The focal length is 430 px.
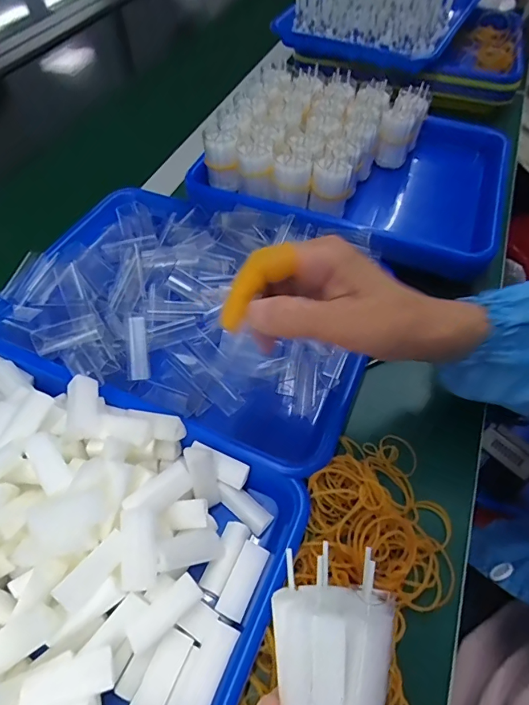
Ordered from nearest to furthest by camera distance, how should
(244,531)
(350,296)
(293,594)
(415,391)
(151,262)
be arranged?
(293,594), (350,296), (244,531), (415,391), (151,262)

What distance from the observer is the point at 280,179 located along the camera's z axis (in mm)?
444

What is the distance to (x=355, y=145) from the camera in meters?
0.46

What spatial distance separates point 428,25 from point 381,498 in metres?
0.74

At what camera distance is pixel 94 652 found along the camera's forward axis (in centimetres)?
24.0

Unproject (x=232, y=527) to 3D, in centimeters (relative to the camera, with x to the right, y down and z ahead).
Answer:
(-2.2, 12.1, 29.9)

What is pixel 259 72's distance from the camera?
54.2 cm

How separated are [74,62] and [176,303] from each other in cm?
233.4

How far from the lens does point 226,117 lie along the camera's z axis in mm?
485

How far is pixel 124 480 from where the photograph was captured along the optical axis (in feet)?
0.91

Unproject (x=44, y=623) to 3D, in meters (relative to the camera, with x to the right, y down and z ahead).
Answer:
(-0.121, 0.149, 0.238)

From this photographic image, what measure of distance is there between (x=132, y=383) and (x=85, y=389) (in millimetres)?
48

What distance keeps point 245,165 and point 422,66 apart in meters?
0.38

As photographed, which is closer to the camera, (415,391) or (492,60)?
(415,391)

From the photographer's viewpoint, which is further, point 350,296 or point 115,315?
point 115,315

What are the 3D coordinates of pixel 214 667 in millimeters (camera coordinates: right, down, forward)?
(-29, 182, 250)

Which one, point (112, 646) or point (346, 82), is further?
point (346, 82)

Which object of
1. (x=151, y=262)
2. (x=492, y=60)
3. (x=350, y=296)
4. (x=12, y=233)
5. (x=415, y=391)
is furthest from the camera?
(x=12, y=233)

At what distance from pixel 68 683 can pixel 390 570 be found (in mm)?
201

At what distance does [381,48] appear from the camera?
0.65 metres

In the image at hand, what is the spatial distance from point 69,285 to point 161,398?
0.15 meters

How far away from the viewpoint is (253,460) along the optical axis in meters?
0.31

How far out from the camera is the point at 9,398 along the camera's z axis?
0.32 metres
